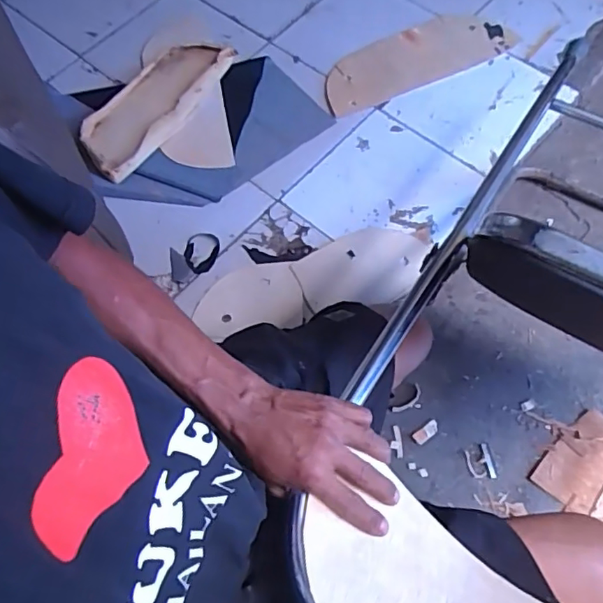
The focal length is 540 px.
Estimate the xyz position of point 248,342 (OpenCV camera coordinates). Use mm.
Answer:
(-64, 50, 656)

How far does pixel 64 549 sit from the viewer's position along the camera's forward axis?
0.26 m

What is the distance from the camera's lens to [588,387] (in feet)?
2.82

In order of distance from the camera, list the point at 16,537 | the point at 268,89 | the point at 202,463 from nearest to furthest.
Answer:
the point at 16,537 < the point at 202,463 < the point at 268,89

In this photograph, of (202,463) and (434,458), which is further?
(434,458)

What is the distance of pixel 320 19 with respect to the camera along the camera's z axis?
1.18 meters

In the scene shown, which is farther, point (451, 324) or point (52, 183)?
point (451, 324)

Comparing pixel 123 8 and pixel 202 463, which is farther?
pixel 123 8

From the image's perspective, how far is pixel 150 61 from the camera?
1126 mm

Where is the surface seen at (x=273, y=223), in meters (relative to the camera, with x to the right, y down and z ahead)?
(-0.051, -0.142, 0.991)

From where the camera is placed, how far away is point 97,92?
43.56 inches

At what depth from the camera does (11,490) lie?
0.23 m

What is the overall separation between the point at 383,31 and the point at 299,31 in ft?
0.60

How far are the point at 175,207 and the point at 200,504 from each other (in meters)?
0.70

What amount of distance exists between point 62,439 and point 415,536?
0.35 m

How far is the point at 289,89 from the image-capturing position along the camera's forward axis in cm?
112.2

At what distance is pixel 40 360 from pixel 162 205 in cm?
78.9

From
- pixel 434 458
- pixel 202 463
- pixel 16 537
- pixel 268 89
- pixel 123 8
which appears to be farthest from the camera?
pixel 123 8

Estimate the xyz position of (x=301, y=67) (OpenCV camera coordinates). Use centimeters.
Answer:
(0.0, -49.3, 113.8)

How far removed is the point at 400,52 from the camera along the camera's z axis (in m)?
1.14

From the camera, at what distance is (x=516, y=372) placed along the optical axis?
2.869ft

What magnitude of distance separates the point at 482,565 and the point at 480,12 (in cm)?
115.3

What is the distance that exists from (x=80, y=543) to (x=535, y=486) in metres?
0.72
